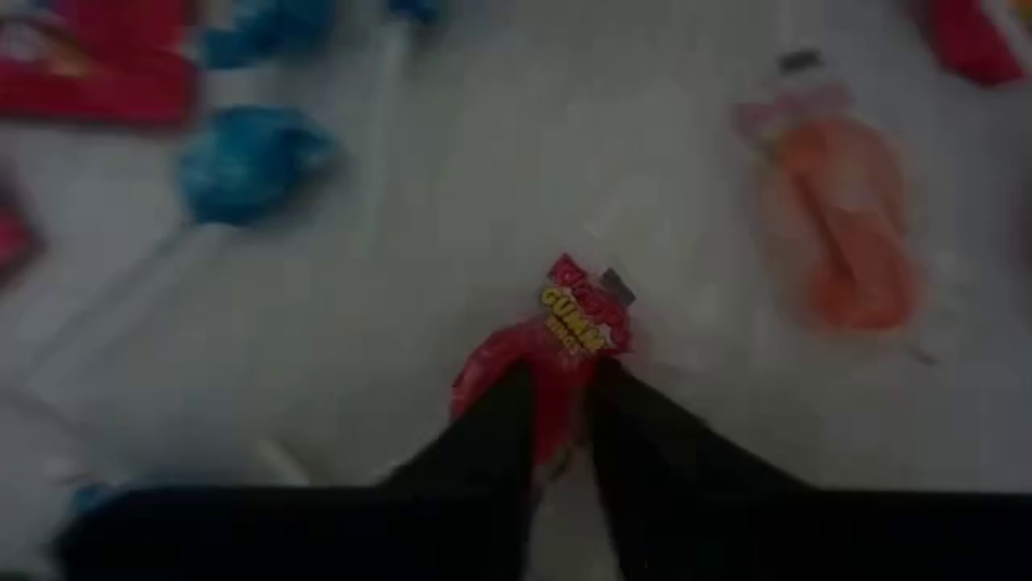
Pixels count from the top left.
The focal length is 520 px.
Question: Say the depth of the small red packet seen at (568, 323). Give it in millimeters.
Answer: Around 105 millimeters

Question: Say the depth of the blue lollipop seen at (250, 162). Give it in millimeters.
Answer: Around 103 millimeters

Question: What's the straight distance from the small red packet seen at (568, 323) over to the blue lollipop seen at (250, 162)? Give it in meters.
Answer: Around 0.071 meters

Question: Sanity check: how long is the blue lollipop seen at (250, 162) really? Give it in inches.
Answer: Around 1.2 inches

